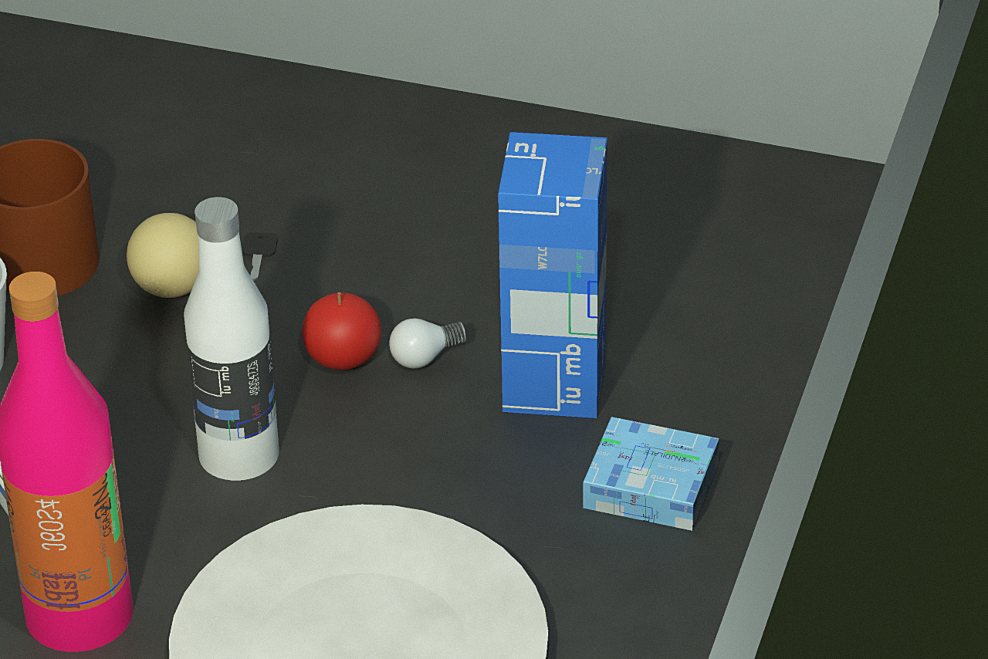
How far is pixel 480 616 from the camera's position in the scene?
225.7cm

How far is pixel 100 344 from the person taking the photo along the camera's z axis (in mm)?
2497

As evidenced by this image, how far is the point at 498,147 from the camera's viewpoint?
2.680 m

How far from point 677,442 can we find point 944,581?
21.8 cm

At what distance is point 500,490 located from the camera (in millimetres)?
2365

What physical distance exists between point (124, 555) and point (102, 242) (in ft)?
1.402

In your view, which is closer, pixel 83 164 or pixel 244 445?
pixel 244 445

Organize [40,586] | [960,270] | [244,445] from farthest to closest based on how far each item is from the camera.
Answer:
[244,445] → [40,586] → [960,270]

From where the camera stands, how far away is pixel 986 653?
2.864m

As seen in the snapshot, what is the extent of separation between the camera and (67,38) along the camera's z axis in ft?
9.213

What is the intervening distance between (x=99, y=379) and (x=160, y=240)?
0.119 metres

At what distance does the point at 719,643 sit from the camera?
1.475 metres

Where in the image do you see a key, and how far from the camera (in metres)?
[258, 249], 2.578 metres

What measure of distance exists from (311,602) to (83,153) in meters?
0.572

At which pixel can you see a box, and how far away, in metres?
(553, 273), 2.335 metres

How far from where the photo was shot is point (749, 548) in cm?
152.2

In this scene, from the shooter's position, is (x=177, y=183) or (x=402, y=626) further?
(x=177, y=183)

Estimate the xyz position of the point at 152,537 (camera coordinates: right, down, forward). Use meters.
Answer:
(-0.248, 0.151, 2.334)

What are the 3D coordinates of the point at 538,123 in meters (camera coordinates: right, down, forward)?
(0.037, -0.173, 2.704)
